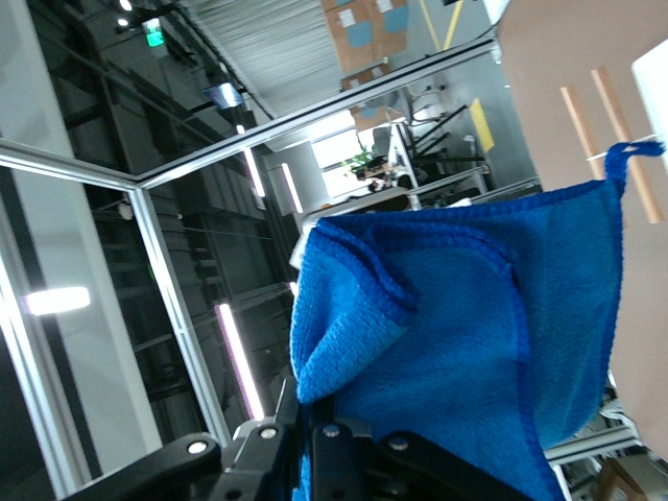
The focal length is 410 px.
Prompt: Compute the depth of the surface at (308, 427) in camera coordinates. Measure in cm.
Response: 13.2cm or so.

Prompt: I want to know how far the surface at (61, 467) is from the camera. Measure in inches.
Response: It's roughly 27.3in from the lens.

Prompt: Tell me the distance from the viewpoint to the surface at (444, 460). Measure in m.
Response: Looks like 0.101m.

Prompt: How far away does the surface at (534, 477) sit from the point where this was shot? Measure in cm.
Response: 14.2cm from the camera.

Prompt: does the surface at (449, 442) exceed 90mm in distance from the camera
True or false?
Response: True

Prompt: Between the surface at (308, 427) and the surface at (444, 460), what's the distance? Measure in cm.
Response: 4.8cm

